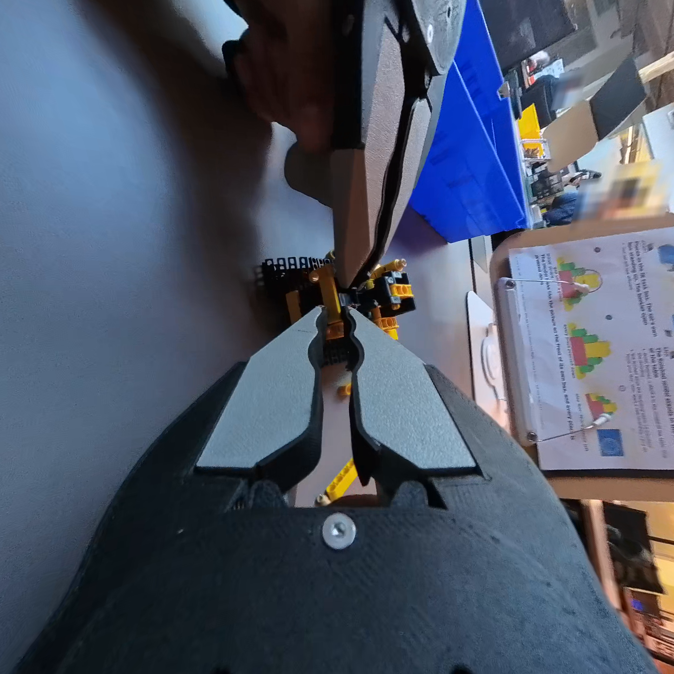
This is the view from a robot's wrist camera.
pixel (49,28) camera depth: 0.116 m
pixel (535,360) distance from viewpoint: 0.358 m
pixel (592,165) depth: 4.444 m
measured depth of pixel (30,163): 0.106 m
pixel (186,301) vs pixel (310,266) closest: Pixel (186,301)
